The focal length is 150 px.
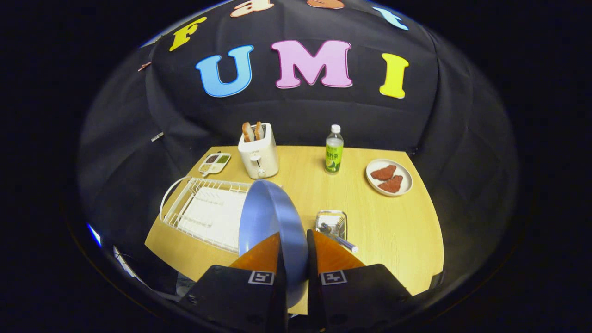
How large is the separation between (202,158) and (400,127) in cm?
114.6

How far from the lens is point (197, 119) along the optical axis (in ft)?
2.284

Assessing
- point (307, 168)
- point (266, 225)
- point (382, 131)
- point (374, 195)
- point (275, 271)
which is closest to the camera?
point (275, 271)

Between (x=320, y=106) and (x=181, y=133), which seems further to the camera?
(x=181, y=133)

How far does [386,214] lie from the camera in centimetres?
41.2

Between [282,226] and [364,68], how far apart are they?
0.761 m

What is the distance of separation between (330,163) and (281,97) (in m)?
0.419

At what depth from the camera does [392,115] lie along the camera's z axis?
646mm

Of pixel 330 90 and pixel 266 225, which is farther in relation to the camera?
pixel 330 90

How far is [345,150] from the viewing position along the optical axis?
0.686m

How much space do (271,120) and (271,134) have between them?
0.746 ft

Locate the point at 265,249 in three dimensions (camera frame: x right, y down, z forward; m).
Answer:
(-0.027, 0.070, 0.102)

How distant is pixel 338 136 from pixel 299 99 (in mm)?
322

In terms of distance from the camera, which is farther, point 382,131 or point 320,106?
point 382,131

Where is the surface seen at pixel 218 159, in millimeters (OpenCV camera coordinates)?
(-404, -76, 679)

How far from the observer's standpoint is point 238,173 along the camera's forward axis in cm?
60.8

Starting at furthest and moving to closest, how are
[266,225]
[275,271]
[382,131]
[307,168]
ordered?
1. [382,131]
2. [307,168]
3. [266,225]
4. [275,271]

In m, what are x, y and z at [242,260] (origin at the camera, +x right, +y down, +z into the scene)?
(-0.041, 0.071, 0.084)

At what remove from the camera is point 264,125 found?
620mm

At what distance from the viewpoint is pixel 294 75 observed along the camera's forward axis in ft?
1.757

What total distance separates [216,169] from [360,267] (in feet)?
2.312

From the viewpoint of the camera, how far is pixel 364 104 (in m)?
0.620

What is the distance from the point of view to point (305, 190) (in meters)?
0.524
